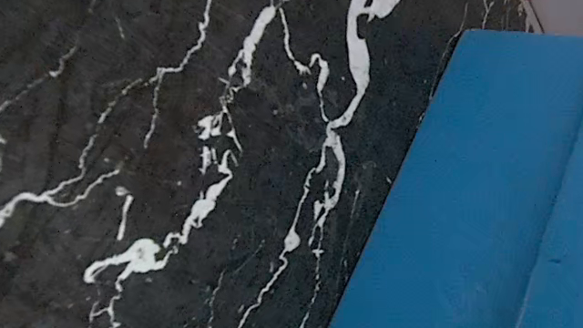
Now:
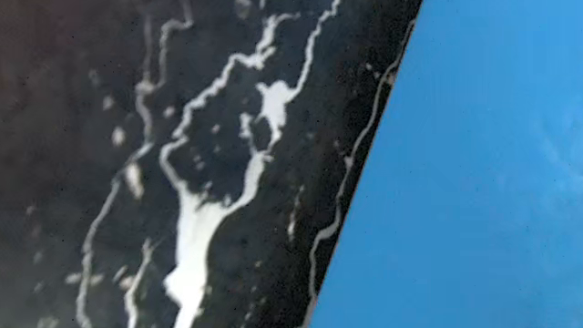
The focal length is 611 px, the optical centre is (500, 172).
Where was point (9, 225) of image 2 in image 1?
out of view
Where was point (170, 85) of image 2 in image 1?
out of view
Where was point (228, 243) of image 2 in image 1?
out of view
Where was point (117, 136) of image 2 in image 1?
out of view
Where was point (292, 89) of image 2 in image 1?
out of view
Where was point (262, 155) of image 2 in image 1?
out of view
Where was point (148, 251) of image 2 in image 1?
out of view
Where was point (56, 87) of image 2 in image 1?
out of view
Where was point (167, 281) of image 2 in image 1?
out of view
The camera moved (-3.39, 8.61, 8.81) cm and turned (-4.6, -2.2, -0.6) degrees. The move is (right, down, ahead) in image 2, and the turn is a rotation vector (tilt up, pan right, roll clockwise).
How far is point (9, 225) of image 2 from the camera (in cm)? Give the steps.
Match in image 1: out of view, so can't triangulate
Depth by eye ≈ 9.5 cm
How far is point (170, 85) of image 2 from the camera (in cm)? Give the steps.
Match in image 1: out of view, so can't triangulate
Depth by eye ≈ 11.4 cm
